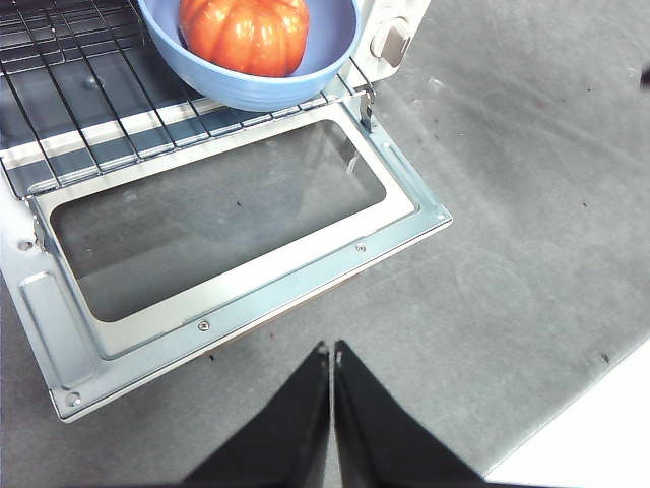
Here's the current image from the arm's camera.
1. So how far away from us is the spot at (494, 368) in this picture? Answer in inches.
I'd say 14.1 inches.
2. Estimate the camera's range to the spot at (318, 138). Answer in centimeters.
It's 42.0 centimeters away.
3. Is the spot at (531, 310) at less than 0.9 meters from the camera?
Yep
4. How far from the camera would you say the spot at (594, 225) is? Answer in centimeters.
About 45.9 centimeters from the camera.
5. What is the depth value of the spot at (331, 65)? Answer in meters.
It's about 0.323 meters away.
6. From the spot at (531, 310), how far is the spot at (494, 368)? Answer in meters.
Approximately 0.068 meters.
